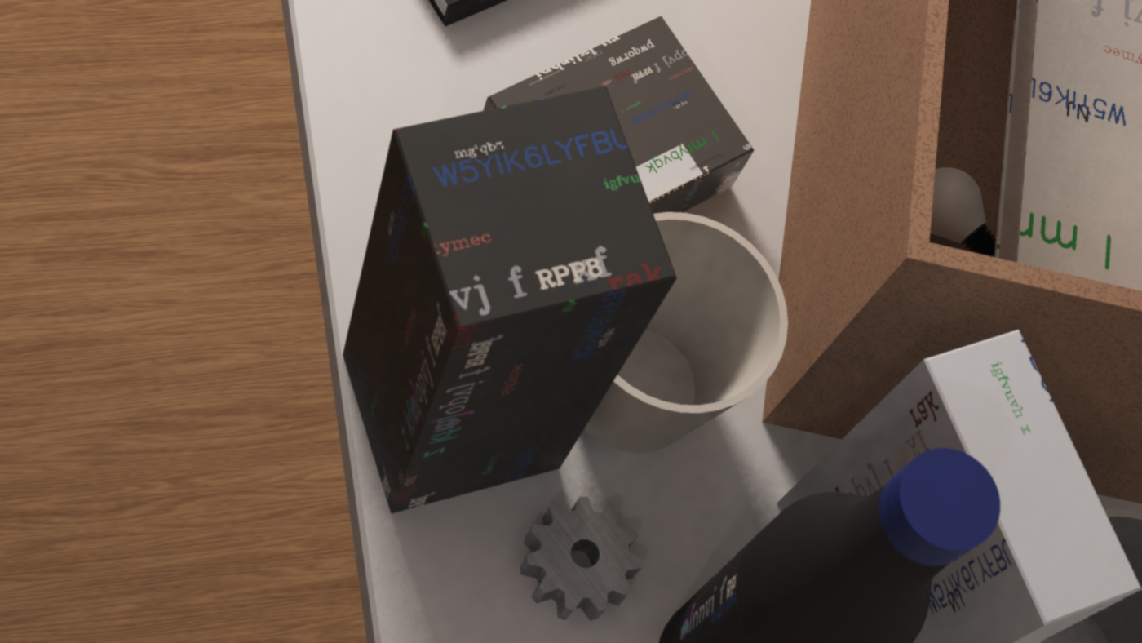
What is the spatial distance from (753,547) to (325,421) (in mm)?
953

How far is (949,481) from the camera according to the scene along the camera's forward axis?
20.66 inches

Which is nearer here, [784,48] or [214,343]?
[784,48]

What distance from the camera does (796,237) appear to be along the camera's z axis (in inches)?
30.93

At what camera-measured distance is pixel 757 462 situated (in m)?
0.768

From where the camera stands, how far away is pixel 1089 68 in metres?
0.764

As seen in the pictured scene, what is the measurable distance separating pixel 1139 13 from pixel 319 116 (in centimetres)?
34.9

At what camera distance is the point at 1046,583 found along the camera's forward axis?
58.9 cm

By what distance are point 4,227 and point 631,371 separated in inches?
36.37

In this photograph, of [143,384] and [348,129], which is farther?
[143,384]

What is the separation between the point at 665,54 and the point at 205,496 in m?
0.815

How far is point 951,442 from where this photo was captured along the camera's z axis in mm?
609

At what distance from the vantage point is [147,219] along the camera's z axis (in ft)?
5.145

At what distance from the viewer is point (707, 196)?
80.4 centimetres

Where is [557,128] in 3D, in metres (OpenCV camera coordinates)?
(-0.004, -0.061, 0.583)

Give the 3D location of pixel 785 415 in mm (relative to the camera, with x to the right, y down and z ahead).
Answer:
(88, 39, 764)

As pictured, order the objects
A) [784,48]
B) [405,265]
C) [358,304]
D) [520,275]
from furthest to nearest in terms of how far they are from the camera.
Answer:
[784,48] → [358,304] → [405,265] → [520,275]
